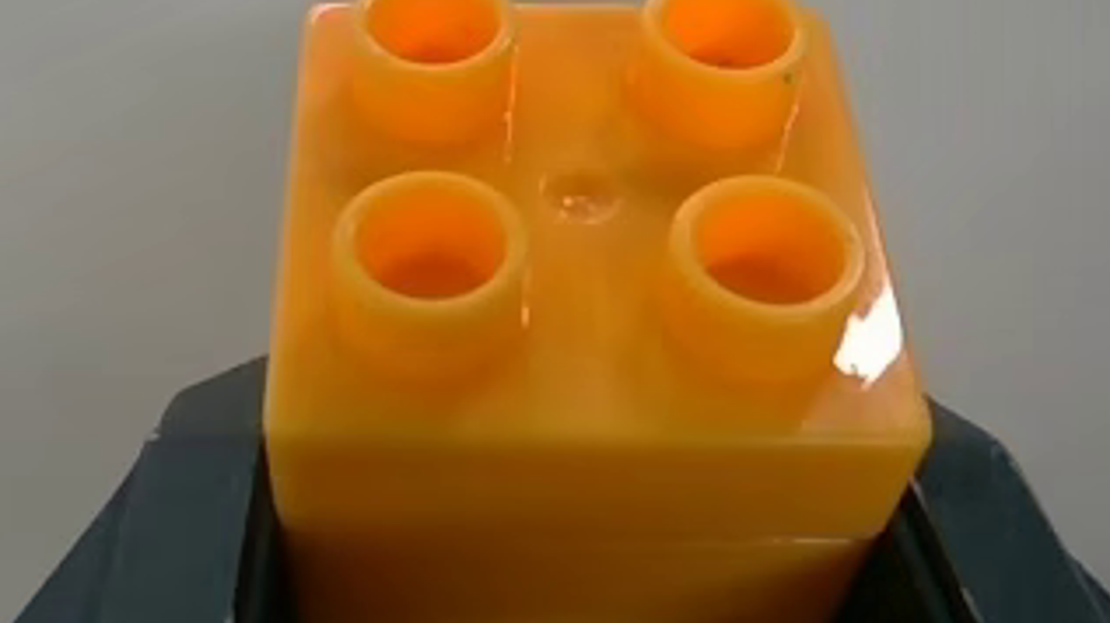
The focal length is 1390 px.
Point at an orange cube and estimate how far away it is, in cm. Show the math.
Location: (597, 411)
Edges: (271, 355), (912, 363)
Apparent span = sqrt((912 - 271)^2 + (363 - 355)^2) = 641 px
Real span: about 3.3 cm
Depth = focal length * real span / apparent span = 1390 * 3.3 / 641 = 7.2 cm
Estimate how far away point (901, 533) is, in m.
0.072
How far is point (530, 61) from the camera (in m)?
0.086
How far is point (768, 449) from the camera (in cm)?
6.7
